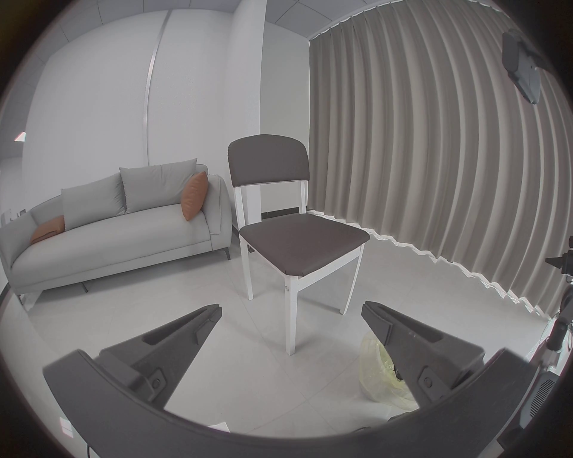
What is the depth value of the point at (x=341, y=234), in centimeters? 53.6cm
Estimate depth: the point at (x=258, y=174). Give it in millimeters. 614mm
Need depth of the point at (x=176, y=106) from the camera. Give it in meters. 1.100m
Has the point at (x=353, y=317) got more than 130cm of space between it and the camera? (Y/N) N
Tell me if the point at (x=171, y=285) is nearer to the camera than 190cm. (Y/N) Y
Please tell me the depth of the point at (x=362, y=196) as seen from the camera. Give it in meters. 1.713m
